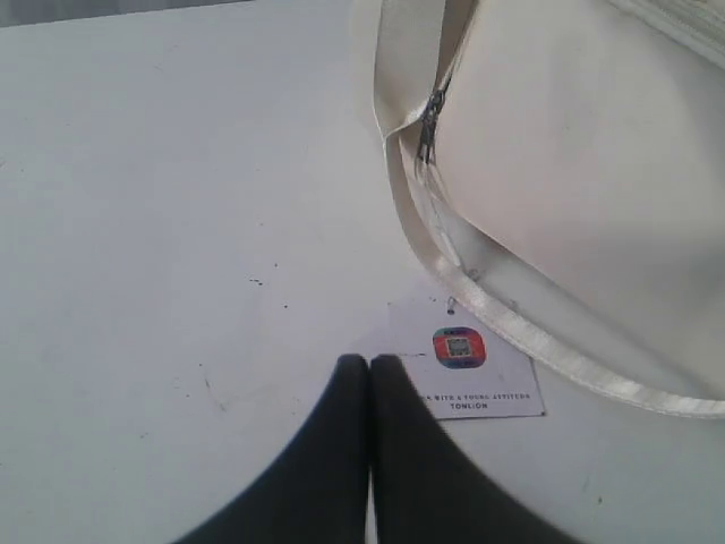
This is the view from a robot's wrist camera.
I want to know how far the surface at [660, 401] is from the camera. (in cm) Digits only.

24.1

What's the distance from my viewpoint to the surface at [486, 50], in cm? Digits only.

26.8

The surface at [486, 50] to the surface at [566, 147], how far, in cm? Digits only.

6.4

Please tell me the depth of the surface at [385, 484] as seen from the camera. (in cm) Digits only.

7.3

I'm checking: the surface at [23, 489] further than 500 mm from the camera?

No.

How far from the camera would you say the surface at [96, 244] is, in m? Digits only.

0.366

